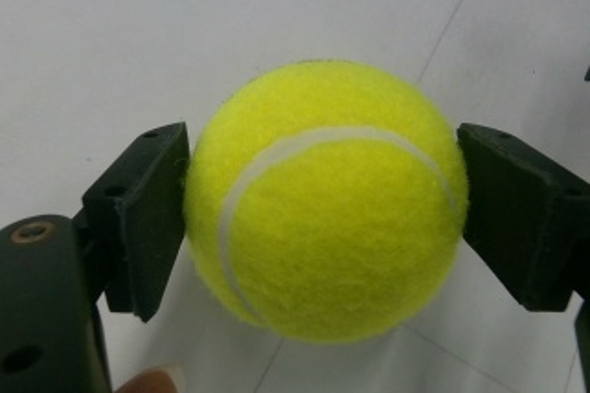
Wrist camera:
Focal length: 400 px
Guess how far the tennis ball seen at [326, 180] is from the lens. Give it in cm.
I'd estimate 7.7 centimetres.
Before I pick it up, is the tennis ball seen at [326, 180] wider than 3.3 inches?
No.
